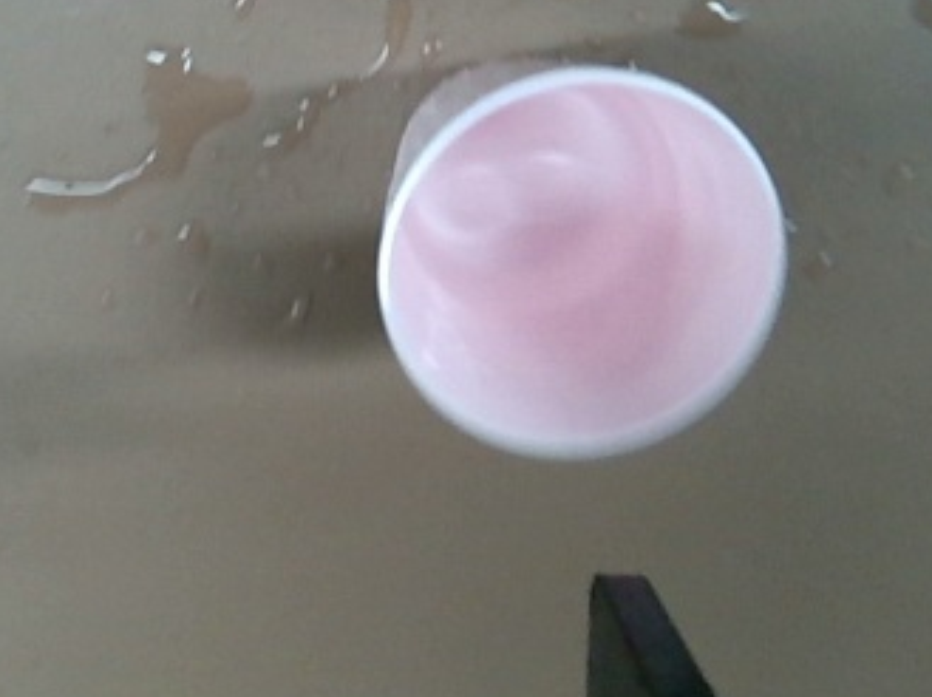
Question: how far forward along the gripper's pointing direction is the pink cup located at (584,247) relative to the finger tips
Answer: 11 cm along the approach axis.

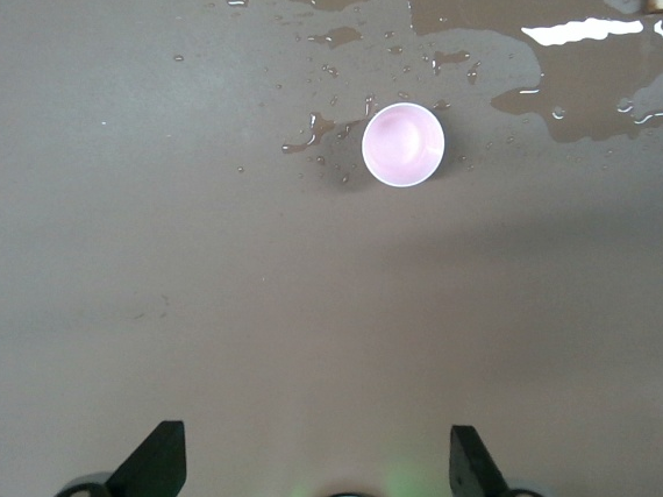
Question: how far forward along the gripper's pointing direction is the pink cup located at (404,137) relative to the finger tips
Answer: 33 cm along the approach axis.

